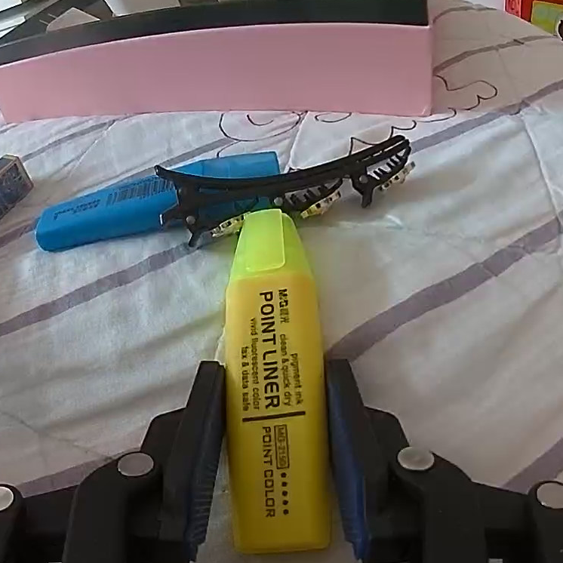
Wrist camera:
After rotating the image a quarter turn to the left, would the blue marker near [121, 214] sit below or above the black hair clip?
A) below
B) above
A)
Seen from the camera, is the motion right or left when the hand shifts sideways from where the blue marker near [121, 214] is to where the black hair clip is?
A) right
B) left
A)
